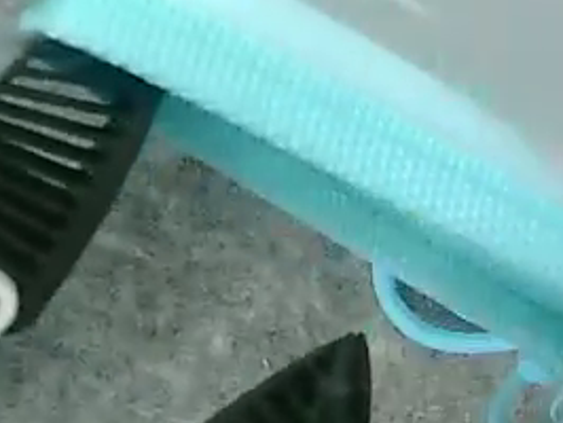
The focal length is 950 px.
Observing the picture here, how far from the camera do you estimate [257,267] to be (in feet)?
0.81

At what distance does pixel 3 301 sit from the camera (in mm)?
127

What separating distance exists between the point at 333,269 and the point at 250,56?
0.388 ft

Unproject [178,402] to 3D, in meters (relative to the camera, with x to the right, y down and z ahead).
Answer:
(-0.027, 0.051, 0.262)

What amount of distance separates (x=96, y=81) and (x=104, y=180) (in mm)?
14

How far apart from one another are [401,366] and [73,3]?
146 millimetres

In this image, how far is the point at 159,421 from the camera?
264mm

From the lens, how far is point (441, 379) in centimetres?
24.7

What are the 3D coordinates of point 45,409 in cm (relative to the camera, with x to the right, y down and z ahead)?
(-6.1, 5.2, 26.9)

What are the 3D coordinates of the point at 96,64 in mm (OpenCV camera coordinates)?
(-25, -20, 137)

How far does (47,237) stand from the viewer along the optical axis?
0.429 ft

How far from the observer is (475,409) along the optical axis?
24.8cm

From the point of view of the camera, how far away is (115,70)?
0.451 ft

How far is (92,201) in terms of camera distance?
13.6 centimetres

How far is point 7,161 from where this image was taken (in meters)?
0.13
